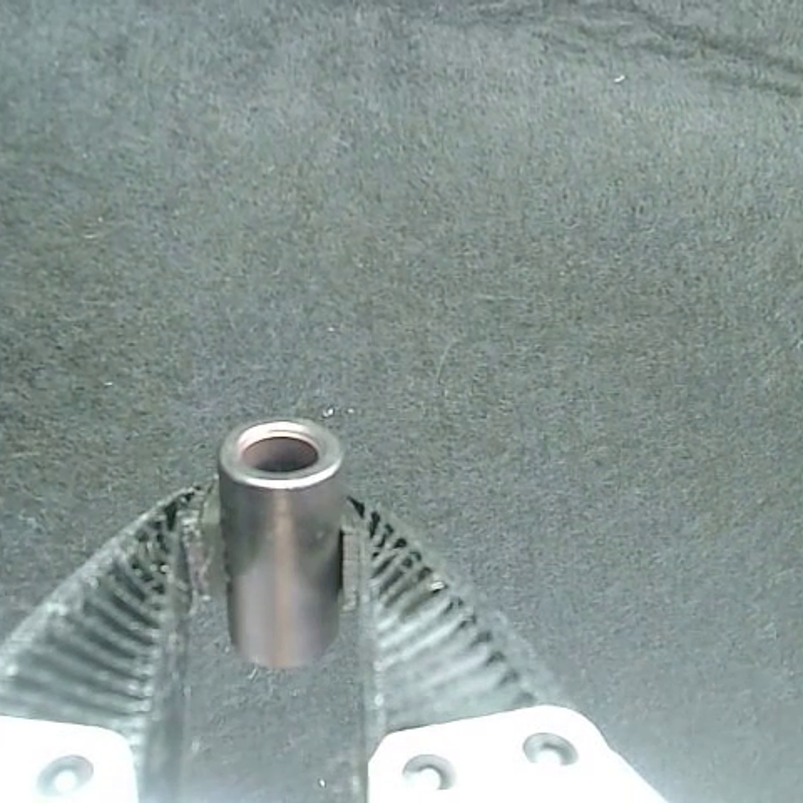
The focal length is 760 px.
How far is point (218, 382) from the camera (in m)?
0.176
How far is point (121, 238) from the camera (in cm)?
17.1
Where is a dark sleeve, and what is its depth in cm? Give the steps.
Location: (278, 562)
Edges: (279, 420), (288, 667)
Apparent size = sqrt((288 - 279)**2 + (667 - 420)**2) = 247 px
Actual size ~ 4.0 cm
Depth = focal length * actual size / apparent size = 760 * 4.0 / 247 = 12.3 cm
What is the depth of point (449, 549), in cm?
19.1
